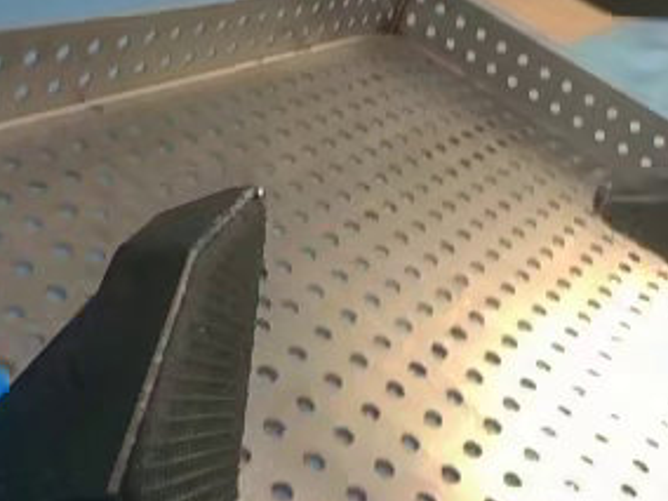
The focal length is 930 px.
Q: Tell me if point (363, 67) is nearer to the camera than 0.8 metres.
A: yes
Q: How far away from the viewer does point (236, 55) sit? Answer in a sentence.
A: Point (236, 55) sits 425 millimetres from the camera.
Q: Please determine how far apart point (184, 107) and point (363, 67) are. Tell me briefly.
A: Straight-line distance, point (184, 107) to point (363, 67): 129 millimetres.
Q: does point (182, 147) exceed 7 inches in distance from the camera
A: yes
